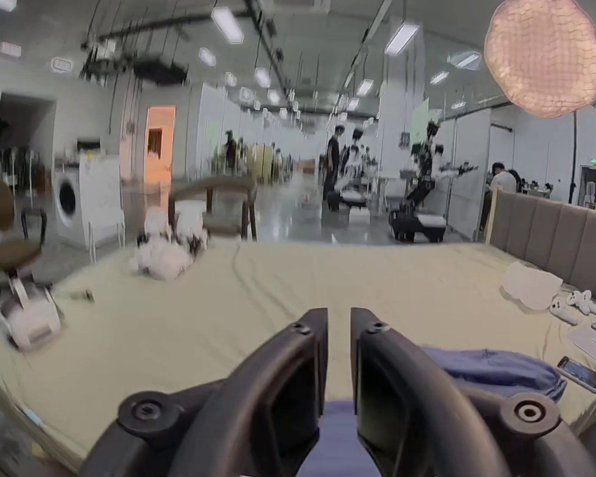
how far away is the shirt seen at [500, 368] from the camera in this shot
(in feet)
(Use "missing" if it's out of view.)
The shirt seen at [500, 368] sits about 1.3 ft away.
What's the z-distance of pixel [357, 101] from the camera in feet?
About 23.8 ft.
